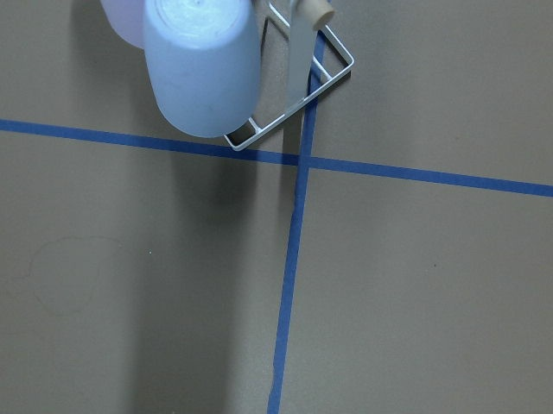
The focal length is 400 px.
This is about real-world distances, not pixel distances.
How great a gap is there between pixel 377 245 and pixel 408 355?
10.1 cm

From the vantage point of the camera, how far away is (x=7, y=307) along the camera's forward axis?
13.95 inches

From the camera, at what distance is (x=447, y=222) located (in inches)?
14.14

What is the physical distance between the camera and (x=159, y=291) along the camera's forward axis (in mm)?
355

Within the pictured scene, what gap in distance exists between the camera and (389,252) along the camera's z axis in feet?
1.174

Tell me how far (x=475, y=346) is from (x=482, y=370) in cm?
2.2

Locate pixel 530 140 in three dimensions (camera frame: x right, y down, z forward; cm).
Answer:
(23.1, -6.0, 36.3)

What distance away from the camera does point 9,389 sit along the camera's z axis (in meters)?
0.351

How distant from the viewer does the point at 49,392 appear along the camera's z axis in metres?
0.351

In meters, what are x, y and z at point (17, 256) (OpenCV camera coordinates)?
(-0.232, 0.046, 0.356)

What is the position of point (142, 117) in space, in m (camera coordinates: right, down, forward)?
(-0.122, -0.080, 0.362)

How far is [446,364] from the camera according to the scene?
1.159ft

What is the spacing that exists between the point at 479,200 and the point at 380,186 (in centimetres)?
9.1

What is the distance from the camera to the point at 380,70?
36.5 centimetres

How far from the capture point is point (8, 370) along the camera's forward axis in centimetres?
35.2

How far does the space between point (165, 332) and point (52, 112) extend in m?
0.224

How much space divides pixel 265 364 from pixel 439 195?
0.217m

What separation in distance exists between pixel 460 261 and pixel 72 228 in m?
0.349
